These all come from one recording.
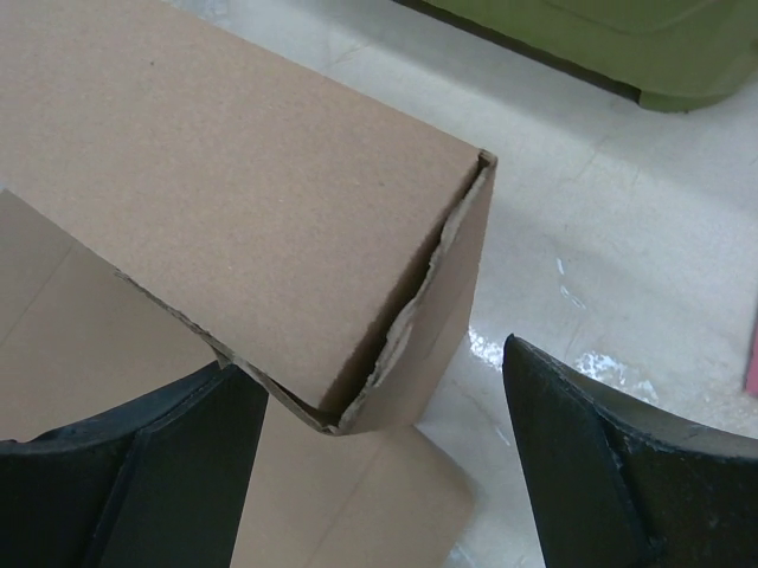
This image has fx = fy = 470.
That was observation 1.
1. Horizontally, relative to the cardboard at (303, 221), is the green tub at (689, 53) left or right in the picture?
Right.
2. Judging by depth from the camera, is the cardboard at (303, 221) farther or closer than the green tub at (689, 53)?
Closer.
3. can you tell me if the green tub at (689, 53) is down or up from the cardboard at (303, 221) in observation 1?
Up.
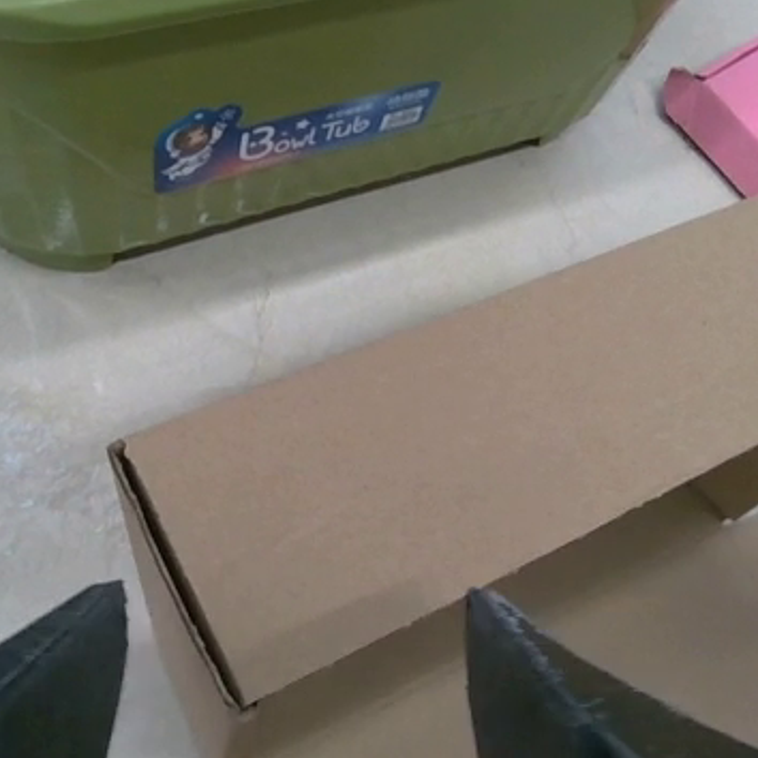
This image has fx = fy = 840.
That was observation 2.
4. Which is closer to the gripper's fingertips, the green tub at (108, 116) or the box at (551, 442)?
The box.
